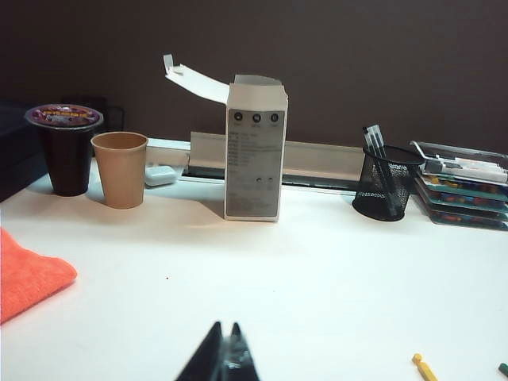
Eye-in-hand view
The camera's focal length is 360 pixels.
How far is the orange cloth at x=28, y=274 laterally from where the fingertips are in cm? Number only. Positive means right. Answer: -22.3
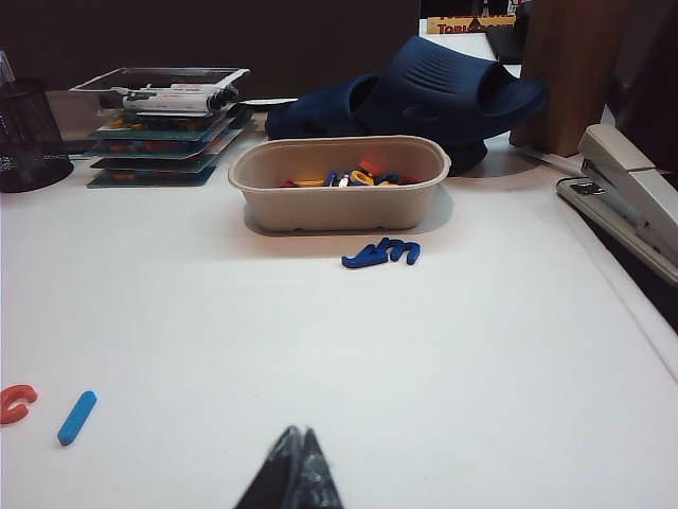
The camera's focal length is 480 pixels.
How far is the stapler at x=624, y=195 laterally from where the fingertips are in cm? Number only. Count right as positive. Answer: +22.2
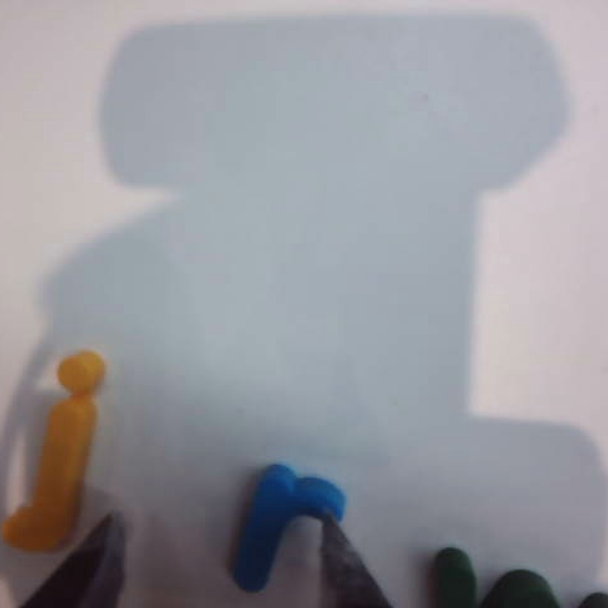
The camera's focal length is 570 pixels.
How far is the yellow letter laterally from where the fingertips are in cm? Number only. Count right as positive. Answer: -3.1
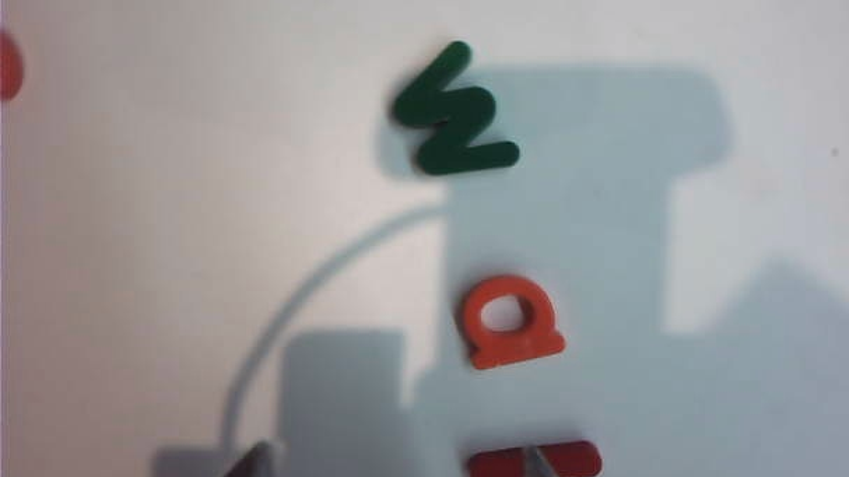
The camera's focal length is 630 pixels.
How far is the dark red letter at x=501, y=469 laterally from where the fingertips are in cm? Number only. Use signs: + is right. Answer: +1.9
